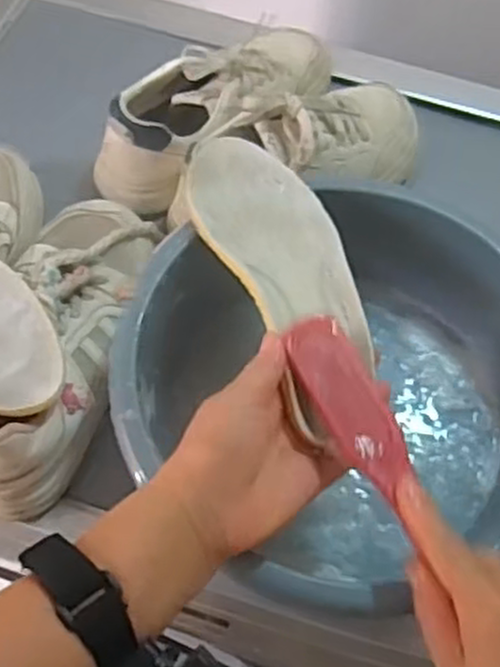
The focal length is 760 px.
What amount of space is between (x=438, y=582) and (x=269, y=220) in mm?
257

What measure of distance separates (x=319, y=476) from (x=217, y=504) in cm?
7.4

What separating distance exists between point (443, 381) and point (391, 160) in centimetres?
20.8

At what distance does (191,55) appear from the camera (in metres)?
0.648

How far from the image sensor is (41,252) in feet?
1.858

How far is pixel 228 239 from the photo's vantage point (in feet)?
1.607

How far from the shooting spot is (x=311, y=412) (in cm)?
41.9

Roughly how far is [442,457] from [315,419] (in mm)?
177

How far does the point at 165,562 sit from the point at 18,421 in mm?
168

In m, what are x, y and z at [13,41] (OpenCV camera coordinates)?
(-0.252, -0.312, 0.817)

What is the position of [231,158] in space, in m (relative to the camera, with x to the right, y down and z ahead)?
(-0.013, -0.124, 0.537)

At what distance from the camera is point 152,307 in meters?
0.495

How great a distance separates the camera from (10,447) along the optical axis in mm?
463

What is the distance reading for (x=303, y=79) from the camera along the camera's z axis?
2.256 ft

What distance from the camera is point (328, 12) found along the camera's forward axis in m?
1.091

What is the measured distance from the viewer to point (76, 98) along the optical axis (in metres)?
0.884

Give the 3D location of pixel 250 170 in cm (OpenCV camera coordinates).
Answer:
(0.0, -11.4, 53.2)
